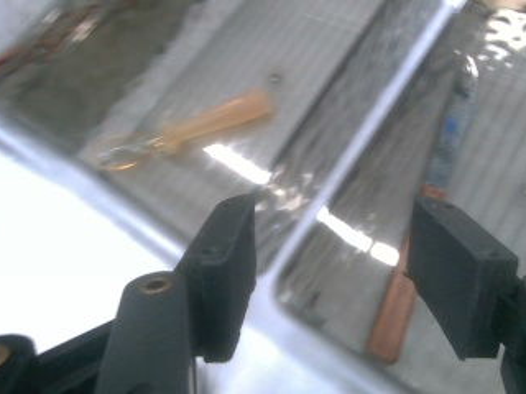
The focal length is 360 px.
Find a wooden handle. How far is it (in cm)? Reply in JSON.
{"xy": [249, 107], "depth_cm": 24.6}
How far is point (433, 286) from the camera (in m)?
0.09
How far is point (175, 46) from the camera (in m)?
0.29
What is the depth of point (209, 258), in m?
0.07
